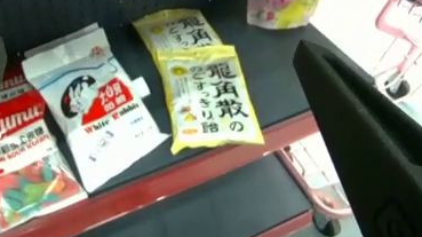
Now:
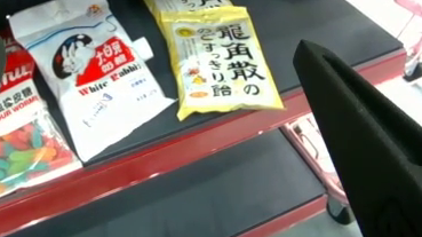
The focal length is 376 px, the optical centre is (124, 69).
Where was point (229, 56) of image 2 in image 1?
[217, 94]
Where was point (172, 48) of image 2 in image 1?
[166, 86]
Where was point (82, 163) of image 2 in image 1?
[88, 193]
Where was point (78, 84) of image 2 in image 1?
[83, 122]
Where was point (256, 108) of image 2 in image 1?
[241, 143]
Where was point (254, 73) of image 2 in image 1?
[239, 111]
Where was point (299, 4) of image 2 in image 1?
[282, 40]
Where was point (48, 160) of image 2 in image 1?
[58, 192]
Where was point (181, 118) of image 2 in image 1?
[174, 152]
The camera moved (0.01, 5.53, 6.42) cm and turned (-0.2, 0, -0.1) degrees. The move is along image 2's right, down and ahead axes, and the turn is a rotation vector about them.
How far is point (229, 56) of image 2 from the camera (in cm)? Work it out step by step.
Same point in image 1: (217, 94)
Lens distortion: small
With the camera's turn undone = (217, 94) rotated by (0.2, 0, 0.1) degrees = (217, 93)
Shift in y = 93 - 56 = 37 px
Pixels from centre = 93 - 69 = 24 px
Depth = (focal length * move down - pixels from centre * move ahead) / shift = (376 * 5.53 - 24 * 6.42) / 37 = (2079.28 - 154.08) / 37 = 1925.2 / 37 = 52.0 cm
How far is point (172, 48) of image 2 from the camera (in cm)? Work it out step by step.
Same point in image 1: (166, 86)
Lens distortion: small
With the camera's turn undone = (166, 86) rotated by (0.2, 0, 0.1) degrees = (166, 85)
Shift in y = 85 - 48 = 37 px
Pixels from centre = 85 - 69 = 16 px
Depth = (focal length * move down - pixels from centre * move ahead) / shift = (376 * 5.53 - 16 * 6.42) / 37 = (2079.28 - 102.72) / 37 = 1976.56 / 37 = 53.4 cm
